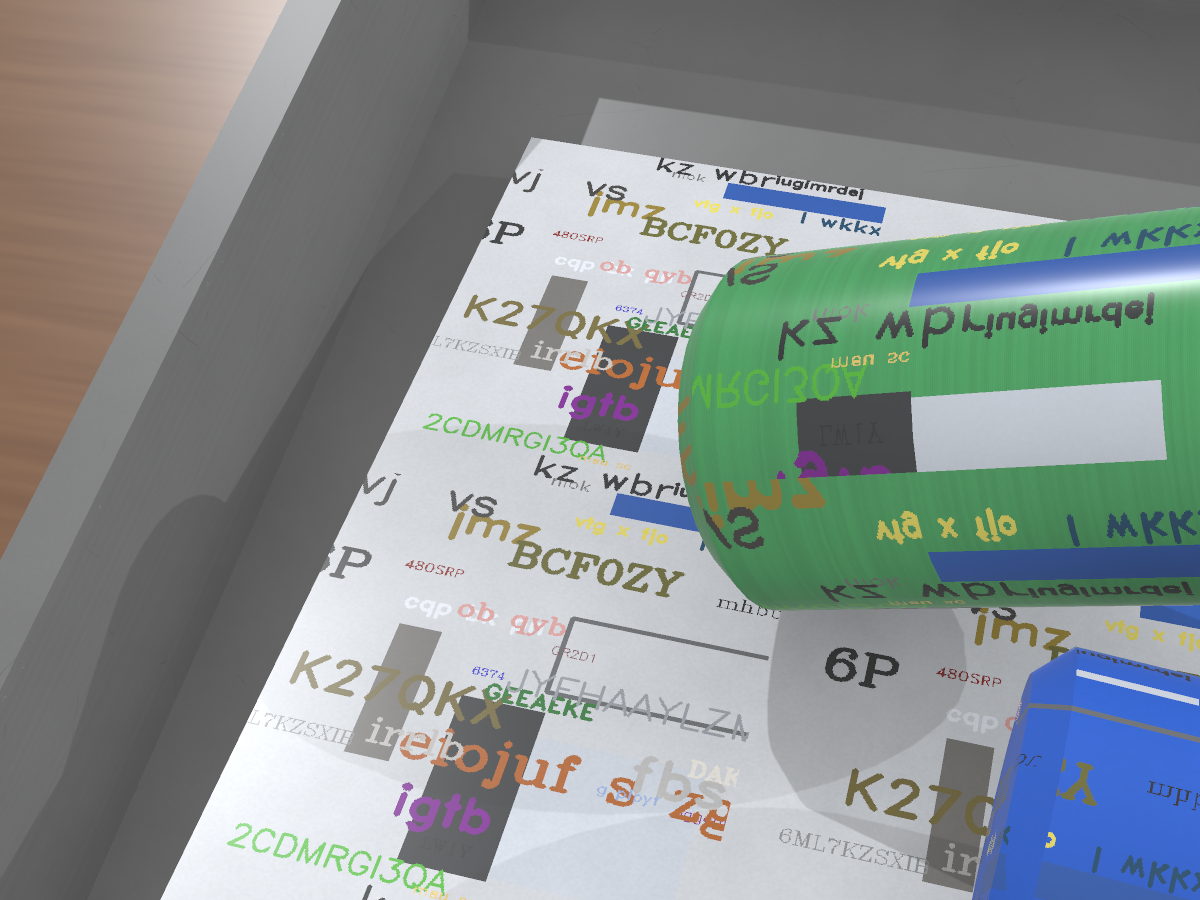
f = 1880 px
As for the spot at x=1016, y=531 and the spot at x=911, y=615, the farther away is the spot at x=911, y=615.
Taking depth into account, the spot at x=539, y=844 and the spot at x=911, y=615 are 9.5 cm apart.
Seen from the camera, the spot at x=1193, y=690 lies at a depth of 30.0 cm.
A straight line from the spot at x=1037, y=403 to the spot at x=1193, y=690 would be 5.5 cm long.
The camera is separated from the spot at x=302, y=693 by 38.2 cm.
